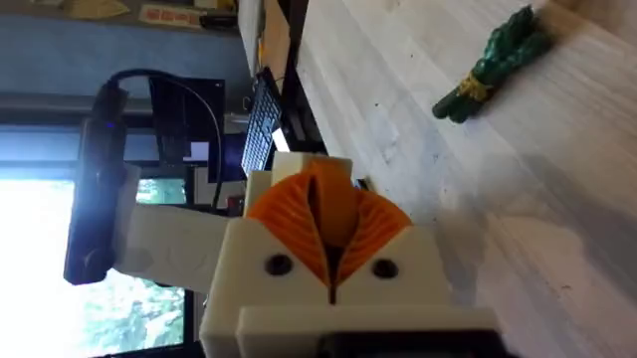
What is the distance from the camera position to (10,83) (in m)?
1.843

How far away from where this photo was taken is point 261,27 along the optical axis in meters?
1.532

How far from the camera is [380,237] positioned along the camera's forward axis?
0.158m

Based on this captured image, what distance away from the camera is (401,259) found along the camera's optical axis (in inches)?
5.70

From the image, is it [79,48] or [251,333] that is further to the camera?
[79,48]

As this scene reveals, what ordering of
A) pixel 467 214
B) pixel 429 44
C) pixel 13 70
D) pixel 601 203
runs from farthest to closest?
pixel 13 70, pixel 429 44, pixel 467 214, pixel 601 203

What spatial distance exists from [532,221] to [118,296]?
8.287 feet

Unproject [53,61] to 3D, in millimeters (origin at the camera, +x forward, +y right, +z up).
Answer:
(1875, -1390, 584)

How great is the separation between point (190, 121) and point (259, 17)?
1.733 ft

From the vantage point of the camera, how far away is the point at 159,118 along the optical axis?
1.525 metres

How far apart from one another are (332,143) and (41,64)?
1974 millimetres

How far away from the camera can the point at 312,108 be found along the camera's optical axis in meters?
0.742

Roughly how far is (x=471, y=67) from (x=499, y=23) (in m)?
0.040

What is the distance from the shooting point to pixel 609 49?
0.688 feet

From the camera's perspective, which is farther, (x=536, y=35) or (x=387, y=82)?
(x=387, y=82)

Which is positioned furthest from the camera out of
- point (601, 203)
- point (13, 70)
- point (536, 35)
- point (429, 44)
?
point (13, 70)

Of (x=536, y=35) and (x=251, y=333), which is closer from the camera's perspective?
(x=251, y=333)

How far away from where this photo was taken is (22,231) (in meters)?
2.019

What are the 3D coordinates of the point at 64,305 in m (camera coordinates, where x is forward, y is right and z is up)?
(2.077, -1.477, -0.755)

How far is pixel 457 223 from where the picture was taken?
0.331 m

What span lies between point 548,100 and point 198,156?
5.184 ft

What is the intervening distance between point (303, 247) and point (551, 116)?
19.7 centimetres

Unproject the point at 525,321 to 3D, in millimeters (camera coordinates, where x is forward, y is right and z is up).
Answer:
(263, 146, -107)
